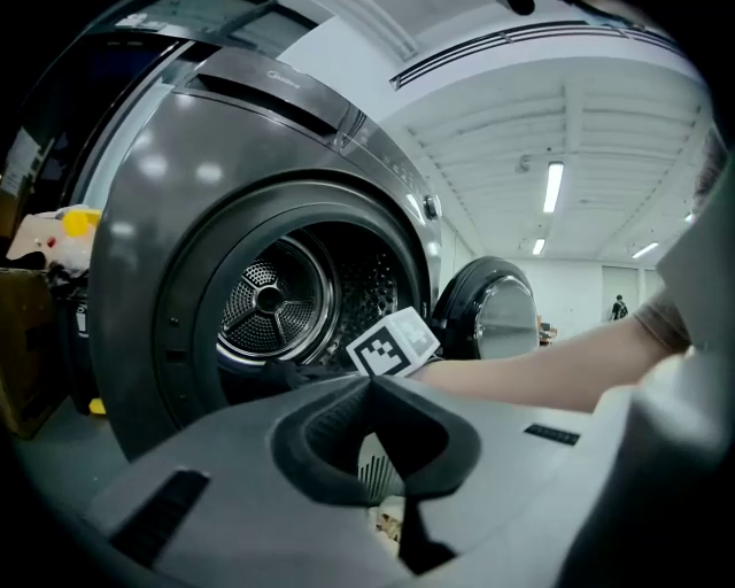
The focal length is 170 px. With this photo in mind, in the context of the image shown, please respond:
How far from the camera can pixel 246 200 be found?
0.426 feet

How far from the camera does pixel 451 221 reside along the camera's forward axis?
314.8 centimetres

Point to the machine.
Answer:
(149, 230)

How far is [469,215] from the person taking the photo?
3.304 m

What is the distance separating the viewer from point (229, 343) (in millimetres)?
475

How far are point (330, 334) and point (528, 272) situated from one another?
5852 millimetres

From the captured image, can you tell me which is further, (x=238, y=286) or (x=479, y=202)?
(x=479, y=202)

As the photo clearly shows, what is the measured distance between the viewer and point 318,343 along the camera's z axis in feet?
2.282

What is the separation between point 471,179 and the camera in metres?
2.246

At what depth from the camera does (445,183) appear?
8.017 feet

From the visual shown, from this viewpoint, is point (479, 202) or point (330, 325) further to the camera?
point (479, 202)

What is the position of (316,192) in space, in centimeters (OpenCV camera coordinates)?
(-5.9, -11.6, 18.1)

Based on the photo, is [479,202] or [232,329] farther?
[479,202]

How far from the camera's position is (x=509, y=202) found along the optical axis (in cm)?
246.5

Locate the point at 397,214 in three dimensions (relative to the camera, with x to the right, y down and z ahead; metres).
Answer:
(0.053, -0.136, 0.286)

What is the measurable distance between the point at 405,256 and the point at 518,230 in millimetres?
4725

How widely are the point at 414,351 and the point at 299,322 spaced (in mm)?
588

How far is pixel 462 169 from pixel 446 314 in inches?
111.84
